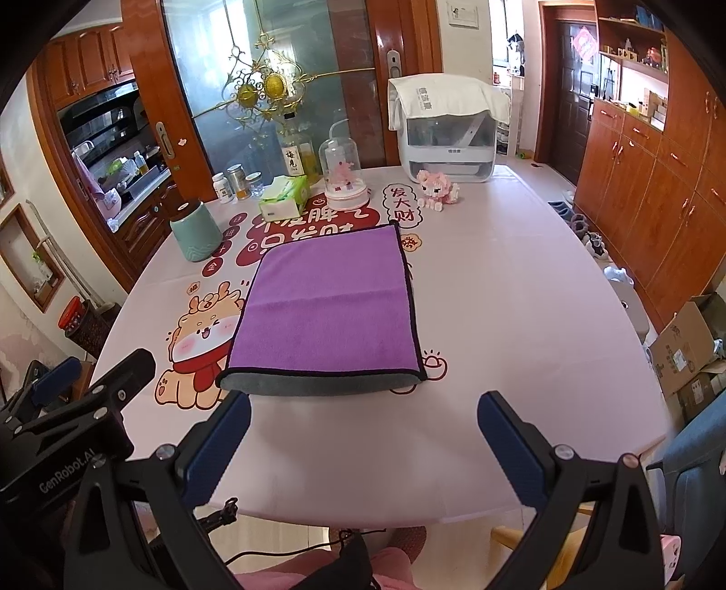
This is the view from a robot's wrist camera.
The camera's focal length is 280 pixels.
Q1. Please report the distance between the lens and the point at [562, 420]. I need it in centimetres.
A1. 27.6 centimetres

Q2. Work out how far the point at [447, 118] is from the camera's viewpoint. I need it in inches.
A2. 21.1 inches

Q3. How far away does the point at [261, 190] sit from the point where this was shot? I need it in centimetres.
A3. 77.4 centimetres

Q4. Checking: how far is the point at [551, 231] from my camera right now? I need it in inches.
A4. 19.9 inches

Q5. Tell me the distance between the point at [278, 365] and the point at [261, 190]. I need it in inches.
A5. 25.0 inches

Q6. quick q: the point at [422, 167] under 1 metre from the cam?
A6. yes

